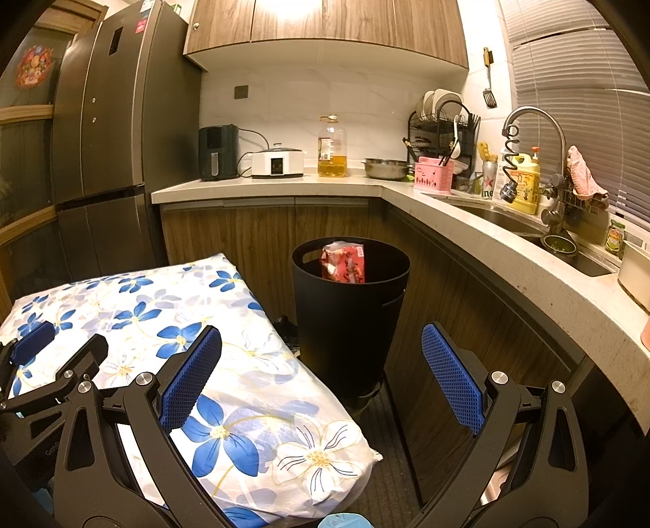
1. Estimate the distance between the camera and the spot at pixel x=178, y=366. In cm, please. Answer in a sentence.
I'd estimate 7.2cm.
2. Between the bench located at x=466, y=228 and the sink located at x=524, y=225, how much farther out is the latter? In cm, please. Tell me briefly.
About 22.1cm.
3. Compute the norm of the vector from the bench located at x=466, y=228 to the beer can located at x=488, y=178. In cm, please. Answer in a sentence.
It comes to 75.5cm.
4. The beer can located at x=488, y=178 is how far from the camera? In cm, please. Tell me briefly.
87.9cm.
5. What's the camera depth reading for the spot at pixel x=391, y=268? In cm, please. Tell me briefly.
51.6cm.
